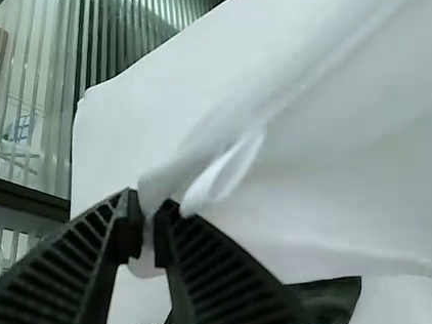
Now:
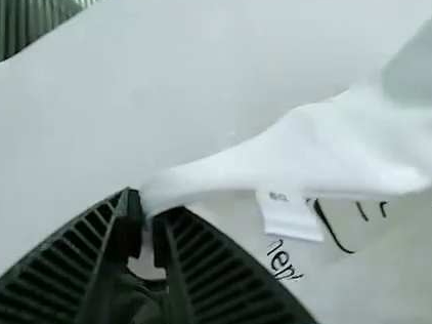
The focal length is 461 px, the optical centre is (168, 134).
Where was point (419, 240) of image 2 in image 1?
out of view
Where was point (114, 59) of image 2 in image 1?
[212, 74]
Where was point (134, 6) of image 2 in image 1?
[231, 24]
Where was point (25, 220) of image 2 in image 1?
hidden
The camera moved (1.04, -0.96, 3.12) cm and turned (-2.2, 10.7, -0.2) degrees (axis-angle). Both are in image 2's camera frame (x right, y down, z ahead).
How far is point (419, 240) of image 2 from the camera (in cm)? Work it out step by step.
Same point in image 1: out of view, so can't triangulate
Depth by eye: about 30.1 cm
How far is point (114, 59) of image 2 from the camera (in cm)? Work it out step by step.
Same point in image 1: (212, 74)
Lens distortion: small
With the camera's turn undone = (212, 74) rotated by (2.2, -10.7, 0.2) degrees = (126, 56)
Shift in x = 126 - 114 = 12 px
Pixels from centre = 126 - 168 = -42 px
Depth = (focal length * move right - pixels from centre * move ahead) / shift = (461 * 1.04 - (-42) * 3.12) / 12 = (479.44 - (-131.04)) / 12 = 610.48 / 12 = 50.9 cm
